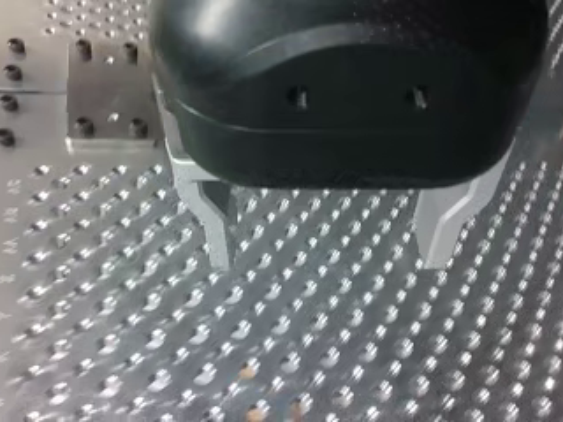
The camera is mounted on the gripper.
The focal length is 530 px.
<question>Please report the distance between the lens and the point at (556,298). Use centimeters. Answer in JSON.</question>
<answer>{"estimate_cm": 30.9}</answer>
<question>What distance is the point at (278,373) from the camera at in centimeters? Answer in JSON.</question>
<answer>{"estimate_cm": 24.4}</answer>
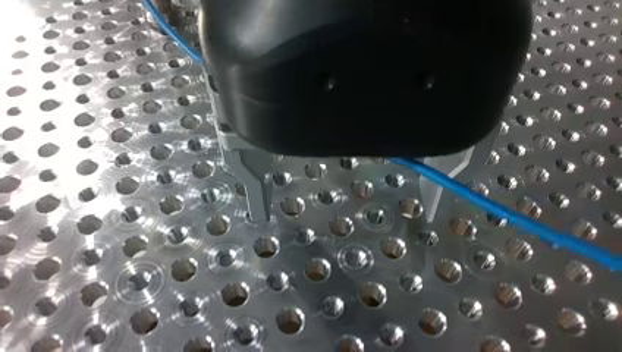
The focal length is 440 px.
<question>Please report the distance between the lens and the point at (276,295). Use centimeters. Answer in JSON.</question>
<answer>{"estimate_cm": 14.7}</answer>
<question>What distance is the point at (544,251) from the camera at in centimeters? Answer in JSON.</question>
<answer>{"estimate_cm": 16.0}</answer>
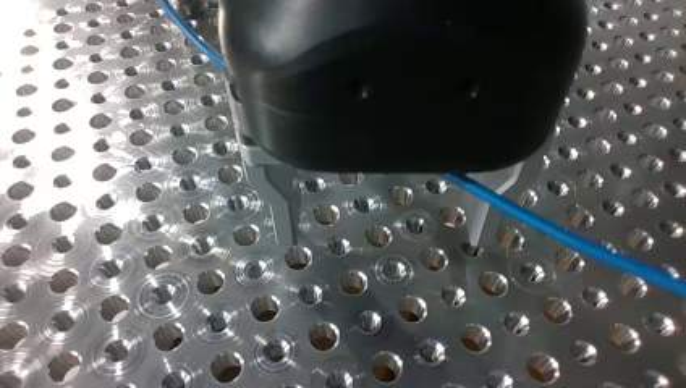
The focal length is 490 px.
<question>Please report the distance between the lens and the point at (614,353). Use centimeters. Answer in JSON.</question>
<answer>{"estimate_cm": 14.6}</answer>
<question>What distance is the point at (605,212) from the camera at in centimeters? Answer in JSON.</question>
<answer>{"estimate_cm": 17.7}</answer>
